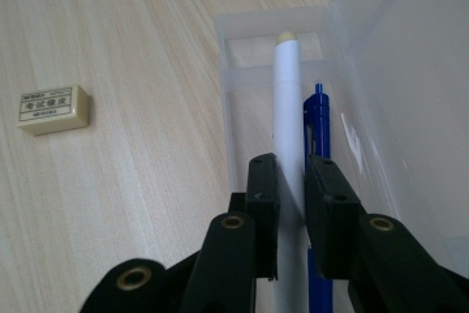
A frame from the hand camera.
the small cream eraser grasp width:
1.0 in.
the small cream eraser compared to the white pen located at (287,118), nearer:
The white pen.
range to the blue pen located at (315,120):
6.2 in.
